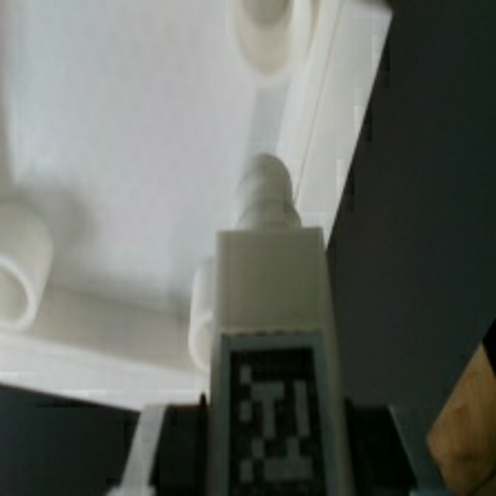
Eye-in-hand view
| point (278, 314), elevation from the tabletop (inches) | 4.1 |
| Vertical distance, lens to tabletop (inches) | 6.2 |
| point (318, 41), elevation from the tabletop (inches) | 1.0 |
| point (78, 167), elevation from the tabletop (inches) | 0.0 |
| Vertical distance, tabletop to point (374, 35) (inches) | 1.0 |
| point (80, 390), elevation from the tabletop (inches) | 1.0 |
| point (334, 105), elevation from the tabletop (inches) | 1.0 |
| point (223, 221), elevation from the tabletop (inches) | 0.0 |
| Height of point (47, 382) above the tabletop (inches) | 1.0 |
